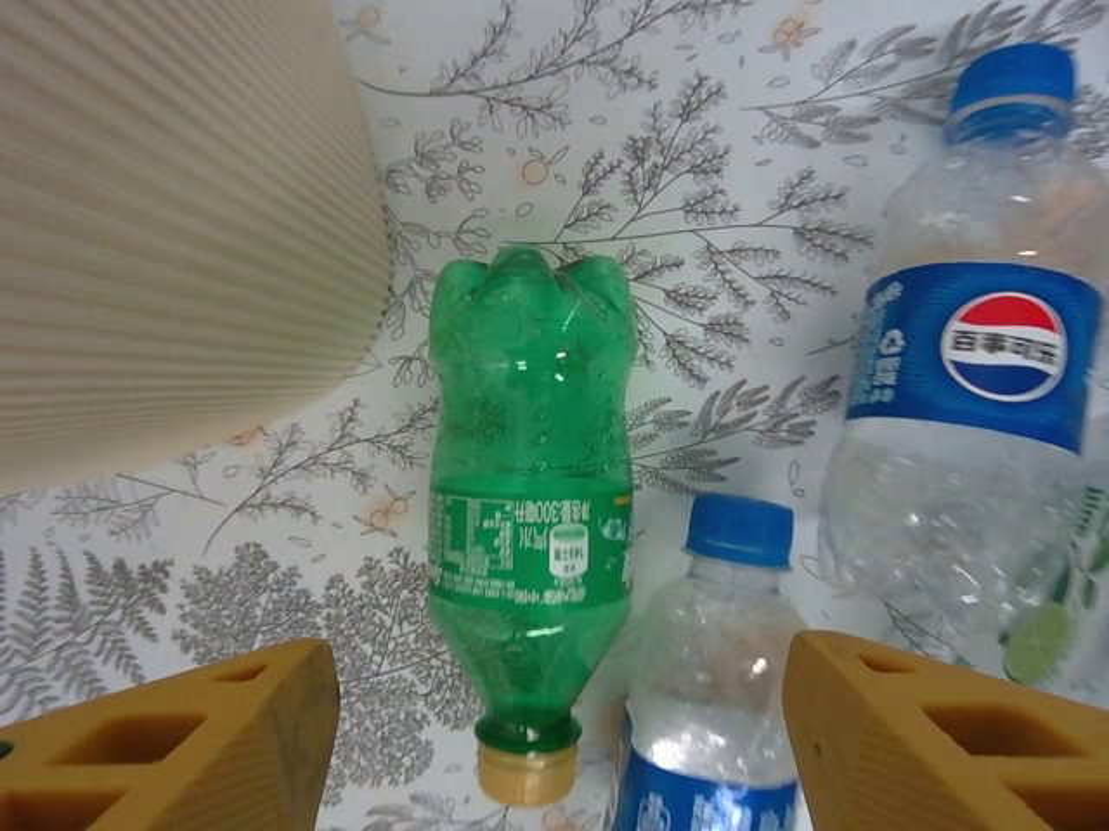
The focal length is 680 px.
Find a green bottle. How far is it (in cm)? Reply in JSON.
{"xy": [529, 520], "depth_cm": 17.9}
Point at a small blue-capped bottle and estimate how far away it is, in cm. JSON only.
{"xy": [711, 676], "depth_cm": 18.6}
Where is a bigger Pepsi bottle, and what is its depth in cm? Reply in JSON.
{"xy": [979, 364], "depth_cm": 16.2}
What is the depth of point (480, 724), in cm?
20.4
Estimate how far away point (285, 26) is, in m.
0.164
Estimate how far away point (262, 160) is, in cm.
15.0
